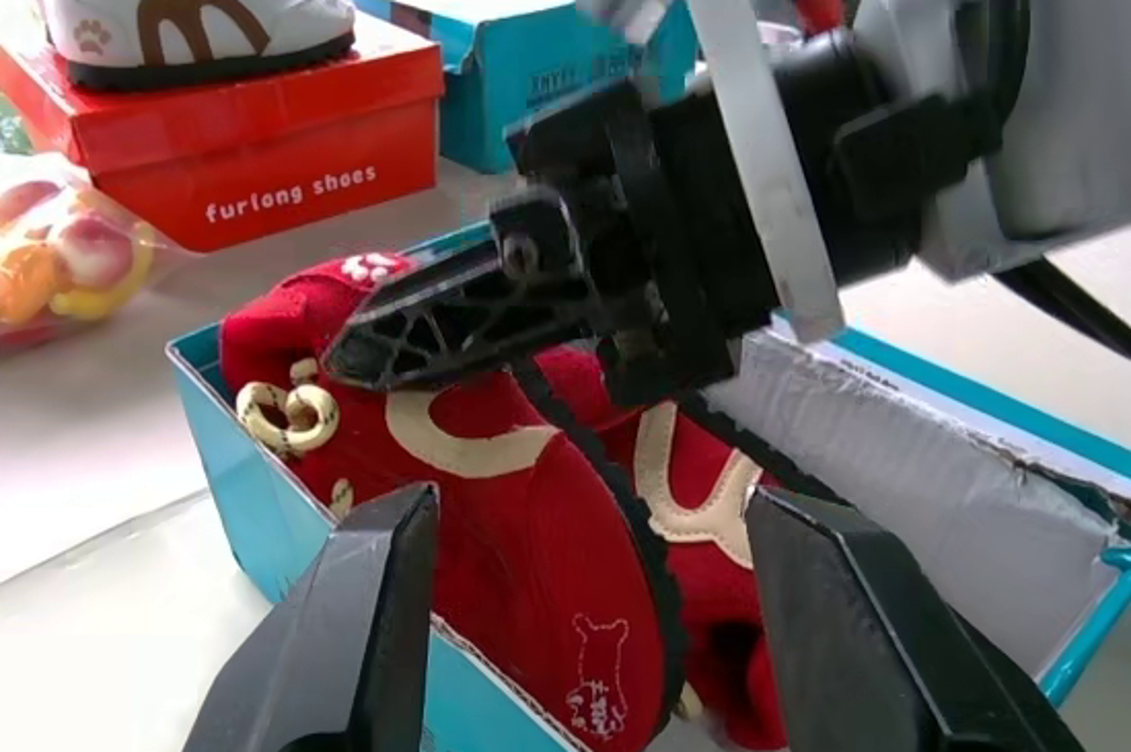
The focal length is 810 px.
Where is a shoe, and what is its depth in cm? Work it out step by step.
Location: (130, 33)
Opposite edges: (50, 33), (352, 33)
Apparent size = 352 - 50 = 302 px
Actual size ≈ 13.9 cm
Depth = focal length · actual size / apparent size = 810 · 13.9 / 302 = 37.3 cm
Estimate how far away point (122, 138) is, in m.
0.346
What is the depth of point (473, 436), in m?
0.189
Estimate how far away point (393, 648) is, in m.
0.071
